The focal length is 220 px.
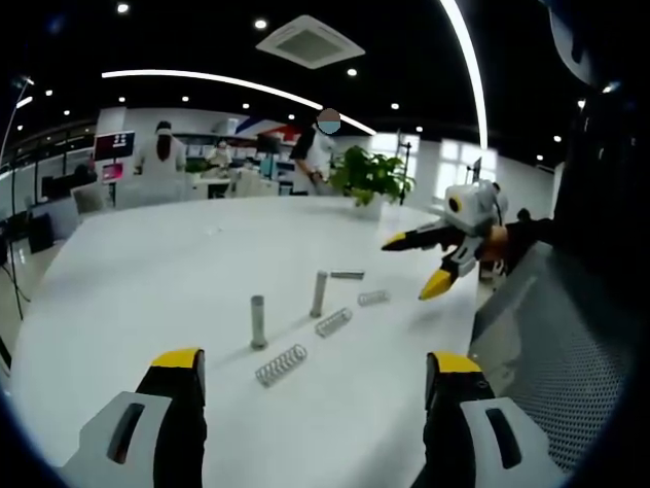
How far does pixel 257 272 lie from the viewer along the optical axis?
13.65 inches

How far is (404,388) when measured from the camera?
0.518ft

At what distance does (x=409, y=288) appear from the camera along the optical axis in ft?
1.18

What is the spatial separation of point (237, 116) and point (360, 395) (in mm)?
5367

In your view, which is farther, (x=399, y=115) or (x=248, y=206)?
(x=399, y=115)

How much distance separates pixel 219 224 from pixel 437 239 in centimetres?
57.6

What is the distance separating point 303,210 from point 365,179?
0.31 meters

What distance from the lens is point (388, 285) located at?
0.36 m

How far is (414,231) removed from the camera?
35.5cm

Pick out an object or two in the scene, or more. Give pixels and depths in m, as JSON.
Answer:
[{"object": "potted plant", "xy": [370, 175], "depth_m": 0.905}]

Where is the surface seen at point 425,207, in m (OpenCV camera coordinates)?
(2.164, -0.800, 4.309)

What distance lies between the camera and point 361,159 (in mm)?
909

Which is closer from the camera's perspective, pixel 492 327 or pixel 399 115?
pixel 492 327

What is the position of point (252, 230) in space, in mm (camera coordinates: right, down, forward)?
(-201, -39, 581)

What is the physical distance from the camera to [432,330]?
247 millimetres

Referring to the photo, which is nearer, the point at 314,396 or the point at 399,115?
the point at 314,396

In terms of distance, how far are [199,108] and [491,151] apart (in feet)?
20.47

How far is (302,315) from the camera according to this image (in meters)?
0.26
